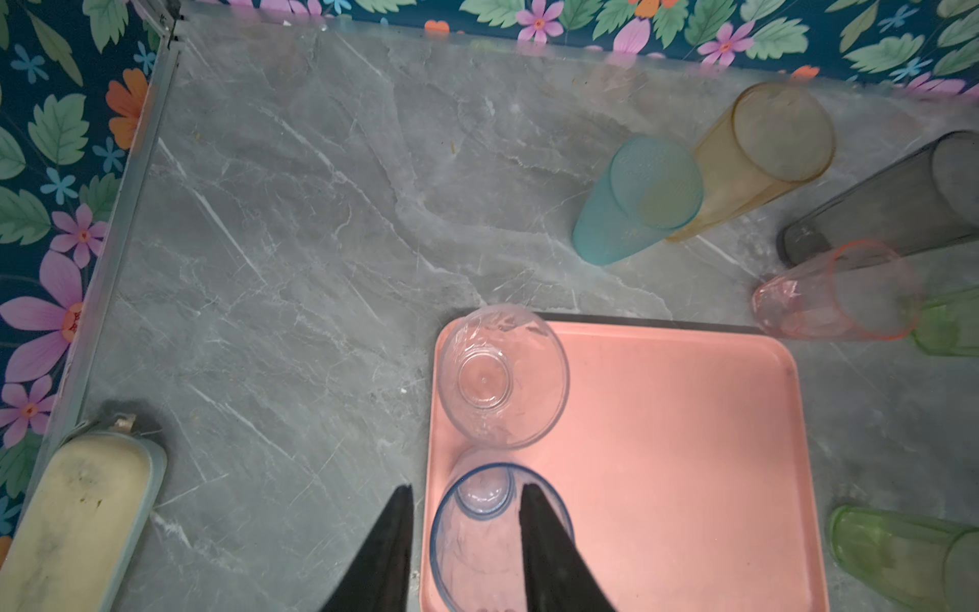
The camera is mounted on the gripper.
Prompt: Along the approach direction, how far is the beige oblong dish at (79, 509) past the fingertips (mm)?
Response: 108

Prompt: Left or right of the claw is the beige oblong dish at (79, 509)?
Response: left

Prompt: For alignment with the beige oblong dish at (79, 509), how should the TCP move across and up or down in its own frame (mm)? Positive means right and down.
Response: (-306, 162)

